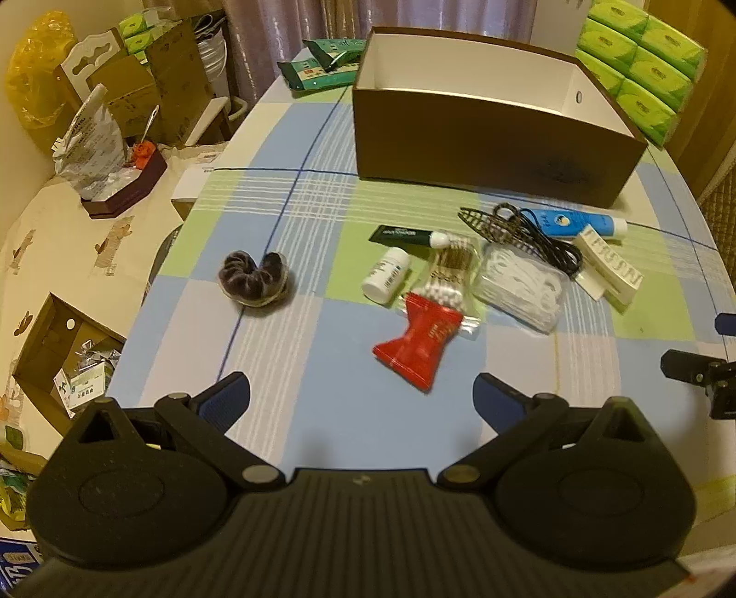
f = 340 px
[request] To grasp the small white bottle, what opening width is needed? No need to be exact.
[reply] The real width of the small white bottle is roughly 0.03 m.
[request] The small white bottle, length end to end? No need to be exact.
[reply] The physical length of the small white bottle comes to roughly 0.05 m.
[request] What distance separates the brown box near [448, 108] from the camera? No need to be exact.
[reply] The brown box near [448, 108] has a depth from the camera of 0.29 m.
